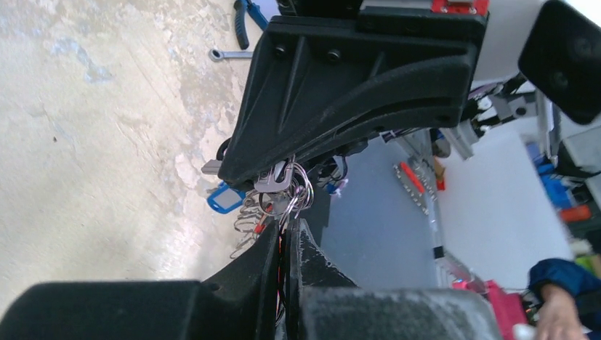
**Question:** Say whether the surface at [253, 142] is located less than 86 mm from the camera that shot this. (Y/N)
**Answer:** N.

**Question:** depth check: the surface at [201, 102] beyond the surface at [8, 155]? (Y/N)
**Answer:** Y.

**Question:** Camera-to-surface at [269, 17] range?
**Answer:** 631 mm, roughly.

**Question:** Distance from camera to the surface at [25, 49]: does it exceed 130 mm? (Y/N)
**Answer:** Y.

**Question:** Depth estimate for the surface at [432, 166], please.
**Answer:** Around 1036 mm.

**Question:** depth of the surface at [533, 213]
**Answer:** The depth is 2149 mm.

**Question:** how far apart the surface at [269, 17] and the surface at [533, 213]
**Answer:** Around 2363 mm, point to point.

